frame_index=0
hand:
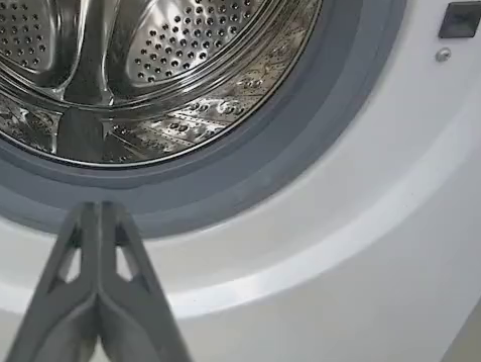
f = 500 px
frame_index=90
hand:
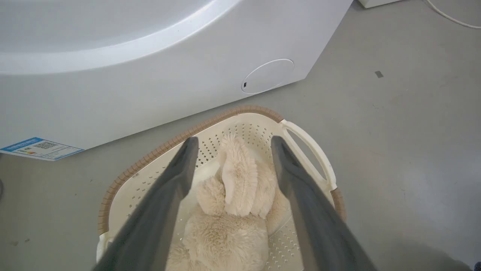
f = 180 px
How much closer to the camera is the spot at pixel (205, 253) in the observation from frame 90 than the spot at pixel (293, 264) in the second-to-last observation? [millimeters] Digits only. 189
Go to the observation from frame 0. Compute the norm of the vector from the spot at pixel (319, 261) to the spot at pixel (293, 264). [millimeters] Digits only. 20
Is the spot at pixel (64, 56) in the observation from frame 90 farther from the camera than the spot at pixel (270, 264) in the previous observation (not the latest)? no
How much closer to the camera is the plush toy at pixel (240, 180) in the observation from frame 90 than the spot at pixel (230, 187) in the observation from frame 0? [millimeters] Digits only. 126
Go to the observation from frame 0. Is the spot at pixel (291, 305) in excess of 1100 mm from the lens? no
